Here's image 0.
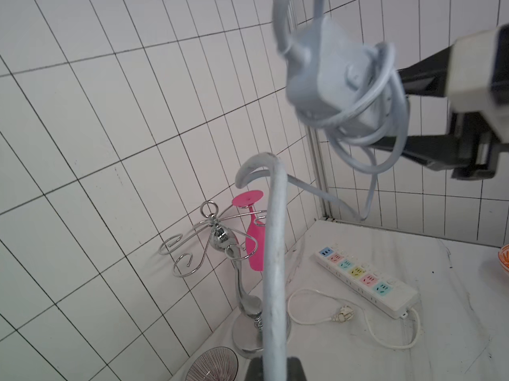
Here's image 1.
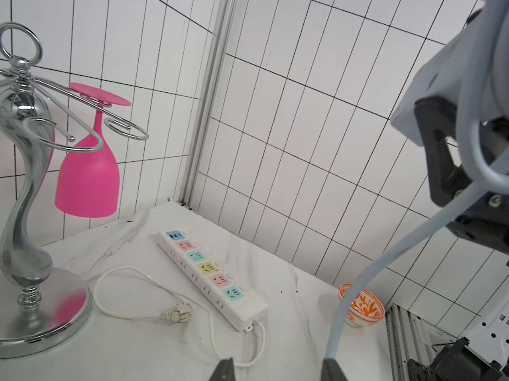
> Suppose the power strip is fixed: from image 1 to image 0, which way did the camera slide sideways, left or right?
left
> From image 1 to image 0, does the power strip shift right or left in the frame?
right
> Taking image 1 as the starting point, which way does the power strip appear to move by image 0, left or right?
right
